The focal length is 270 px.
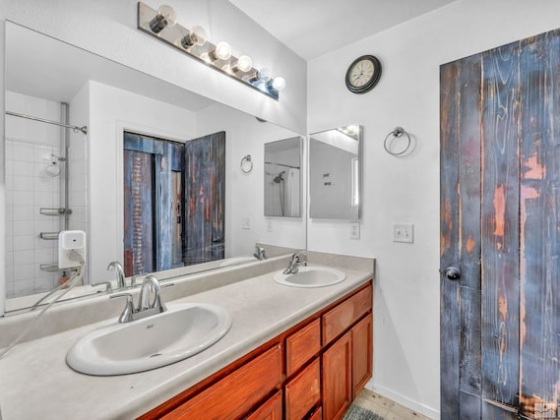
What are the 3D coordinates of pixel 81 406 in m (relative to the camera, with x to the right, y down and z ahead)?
(-0.45, 0.45, 0.62)

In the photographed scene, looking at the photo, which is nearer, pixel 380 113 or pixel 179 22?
pixel 179 22

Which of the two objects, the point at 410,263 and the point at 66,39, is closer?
the point at 66,39

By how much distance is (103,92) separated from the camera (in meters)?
1.16

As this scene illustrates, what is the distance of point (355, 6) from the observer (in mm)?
1587

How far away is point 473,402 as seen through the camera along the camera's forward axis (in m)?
1.47

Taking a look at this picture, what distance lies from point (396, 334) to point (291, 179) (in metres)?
1.29

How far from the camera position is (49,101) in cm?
101

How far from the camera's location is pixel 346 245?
6.47 feet

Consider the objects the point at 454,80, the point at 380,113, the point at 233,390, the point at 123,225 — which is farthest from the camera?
the point at 380,113

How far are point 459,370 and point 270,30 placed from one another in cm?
237

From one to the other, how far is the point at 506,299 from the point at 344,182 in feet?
3.63

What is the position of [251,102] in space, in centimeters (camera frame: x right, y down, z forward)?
(-18, -69, 176)

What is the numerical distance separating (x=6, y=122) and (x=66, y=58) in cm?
33

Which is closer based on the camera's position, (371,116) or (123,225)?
(123,225)

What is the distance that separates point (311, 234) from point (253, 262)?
575 mm

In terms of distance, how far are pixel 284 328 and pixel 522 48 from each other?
68.5 inches

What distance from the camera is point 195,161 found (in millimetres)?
1517

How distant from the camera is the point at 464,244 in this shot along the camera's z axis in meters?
1.50

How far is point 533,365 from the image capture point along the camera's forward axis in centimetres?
131

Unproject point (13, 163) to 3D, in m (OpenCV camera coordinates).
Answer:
(-0.91, -0.16, 0.93)

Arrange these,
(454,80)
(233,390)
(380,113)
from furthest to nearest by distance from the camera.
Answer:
(380,113) > (454,80) > (233,390)

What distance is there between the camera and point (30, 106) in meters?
0.96
